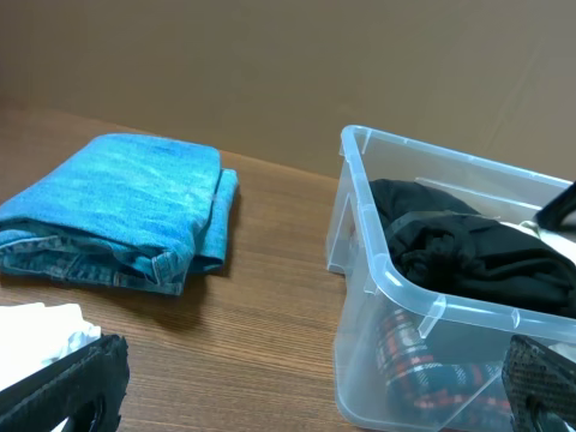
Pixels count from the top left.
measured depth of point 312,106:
0.572 m
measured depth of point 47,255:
0.313 m
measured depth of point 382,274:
0.201 m
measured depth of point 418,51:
0.515 m
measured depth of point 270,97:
0.573 m
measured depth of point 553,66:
0.506 m
